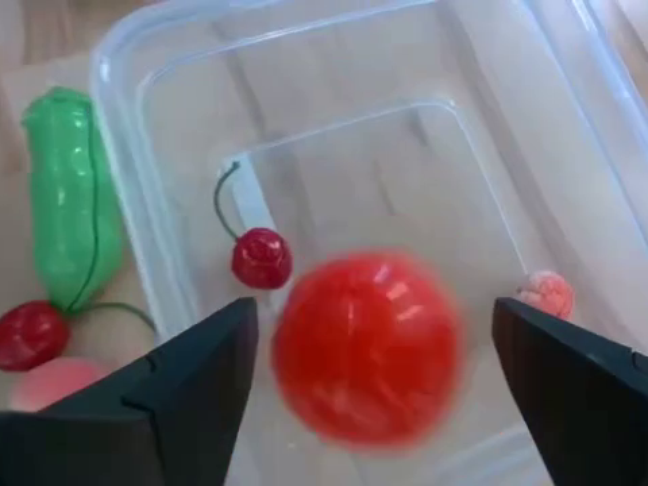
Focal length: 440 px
**Determine whether the cherry @ x=263, y=257 is located at a distance greater than 0.1 meters from the camera. Return a boolean.**
true

**How far away does the pink berry @ x=544, y=292 sit from the point where this was shot (meters)? Digits only.**
0.193

**Along the viewing direction, how far away is the spot at x=92, y=371 (meters)? Digits only.**
0.160

**what is distance between the pink berry @ x=544, y=292 and the spot at x=644, y=359
Report lengths in meters. Digits only.**
0.132

**Is the spot at x=432, y=88 further back in the scene than the spot at x=581, y=446? Return a boolean.**
true

**I want to know how far the cherry @ x=263, y=257 is from the spot at x=432, y=88. Report lengths in meters. Digits only.**
0.118

**Which object has the greater depth, the spot at x=0, y=138 or the spot at x=644, y=359?**
spot at x=0, y=138

**What is the distance between the spot at x=92, y=371 and the spot at x=0, y=138, measured point to point (meters)? Digits only.**
0.111

